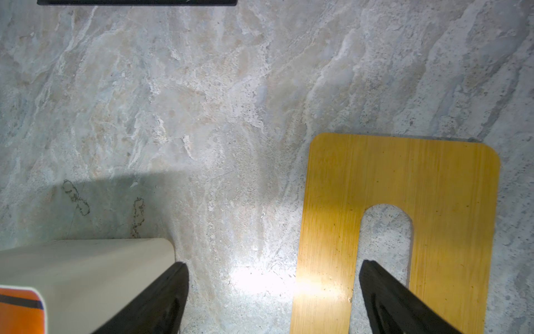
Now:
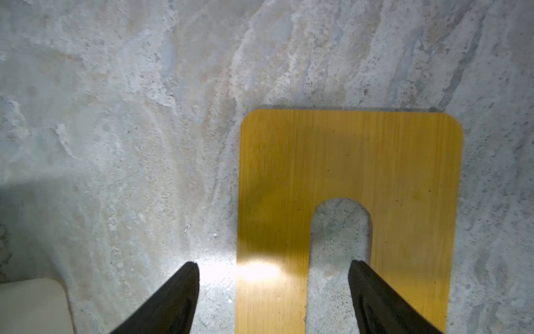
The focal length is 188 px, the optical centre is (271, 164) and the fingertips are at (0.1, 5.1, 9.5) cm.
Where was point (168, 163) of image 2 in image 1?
[254, 167]
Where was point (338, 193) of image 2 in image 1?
[384, 200]
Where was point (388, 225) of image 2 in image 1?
[428, 231]
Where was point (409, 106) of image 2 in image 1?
[450, 136]
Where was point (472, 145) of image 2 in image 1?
[510, 171]
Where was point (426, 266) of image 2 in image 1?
[463, 271]
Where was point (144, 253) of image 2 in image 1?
[230, 230]
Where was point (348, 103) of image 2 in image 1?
[396, 131]
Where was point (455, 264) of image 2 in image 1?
[494, 275]
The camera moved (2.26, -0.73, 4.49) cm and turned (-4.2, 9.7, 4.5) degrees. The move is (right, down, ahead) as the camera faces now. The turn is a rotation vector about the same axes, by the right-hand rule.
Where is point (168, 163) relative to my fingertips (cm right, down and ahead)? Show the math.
Match in image 1: (254, 167)
Lens distortion: small
With the camera's turn undone = (254, 167) rotated by (4.2, -9.7, -4.5) degrees = (221, 156)
Disparity in x = 221 - 168 = 53 px
Pixels from centre = 221 - 271 = -50 px
Depth = (focal length * move right - pixels from centre * move ahead) / disparity = (188 * 2.26 - (-50) * 4.49) / 53 = (424.88 - (-224.5)) / 53 = 649.38 / 53 = 12.3 cm
Right of the camera = (x - centre x) * depth / focal length = (168 - 271) * 12.3 / 188 = -6.7 cm
Down from the camera = (y - centre y) * depth / focal length = (163 - 164) * 12.3 / 188 = -0.1 cm
From the fingertips = (right, down, depth) - fingertips = (-6.7, -0.1, 12.3) - (0.1, 5.1, 9.5) = (-6.8, -5.2, 2.8) cm
Would the fingertips close on that exact spot? no
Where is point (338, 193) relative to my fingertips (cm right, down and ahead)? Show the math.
Match in image 1: (384, 200)
Lens distortion: small
With the camera's turn undone = (384, 200) rotated by (4.2, -9.7, -4.5) degrees = (345, 177)
Disparity in y = 177 - 193 = -16 px
Pixels from centre = 177 - 164 = 13 px
Depth = (focal length * move down - pixels from centre * move ahead) / disparity = (188 * (-0.73) - 13 * 4.49) / (-16) = (-137.24 - 58.37) / (-16) = -195.61 / (-16) = 12.2 cm
Right of the camera ~ 4.3 cm
Down from the camera ~ 1.7 cm
From the fingertips = (right, down, depth) - fingertips = (4.3, 1.7, 12.2) - (0.1, 5.1, 9.5) = (4.2, -3.4, 2.7) cm
Would the fingertips close on that exact spot? no
